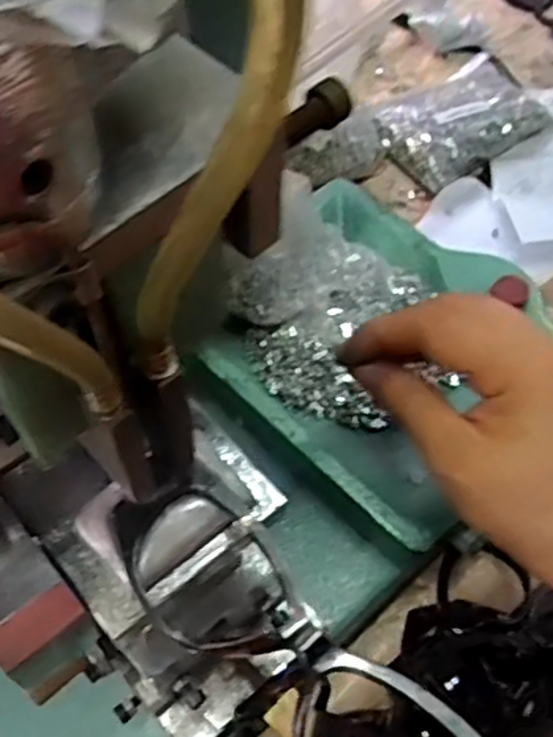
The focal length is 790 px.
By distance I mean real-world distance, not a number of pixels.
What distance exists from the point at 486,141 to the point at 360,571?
0.437 metres

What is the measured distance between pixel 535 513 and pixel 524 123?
51.1 cm

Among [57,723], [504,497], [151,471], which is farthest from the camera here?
[57,723]

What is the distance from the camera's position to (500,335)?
1.114ft

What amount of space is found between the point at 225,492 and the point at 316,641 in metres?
0.056

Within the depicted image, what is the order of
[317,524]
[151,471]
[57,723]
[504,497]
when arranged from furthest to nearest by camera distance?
[317,524] > [57,723] > [504,497] > [151,471]

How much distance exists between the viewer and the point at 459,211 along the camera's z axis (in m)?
0.658

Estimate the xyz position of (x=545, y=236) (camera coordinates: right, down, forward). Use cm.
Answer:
(19.8, -9.7, 61.2)

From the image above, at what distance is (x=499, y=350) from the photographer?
33.4cm

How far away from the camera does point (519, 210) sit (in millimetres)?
646

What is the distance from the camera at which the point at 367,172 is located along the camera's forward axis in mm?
659

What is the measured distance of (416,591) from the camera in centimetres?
44.7

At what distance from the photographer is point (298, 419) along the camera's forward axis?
42.1cm

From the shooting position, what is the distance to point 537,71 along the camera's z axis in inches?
32.70

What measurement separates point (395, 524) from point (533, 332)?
0.111 meters

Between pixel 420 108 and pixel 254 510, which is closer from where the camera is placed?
pixel 254 510

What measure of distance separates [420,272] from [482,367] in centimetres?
17.7

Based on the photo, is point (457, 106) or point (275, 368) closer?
point (275, 368)

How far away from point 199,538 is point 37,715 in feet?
0.577

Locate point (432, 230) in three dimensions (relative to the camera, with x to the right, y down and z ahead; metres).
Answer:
(0.122, -0.109, 0.645)

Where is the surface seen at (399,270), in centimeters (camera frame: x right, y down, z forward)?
(7.3, -5.8, 49.0)

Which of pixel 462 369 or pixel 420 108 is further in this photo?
pixel 420 108

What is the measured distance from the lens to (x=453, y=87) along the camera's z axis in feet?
2.381
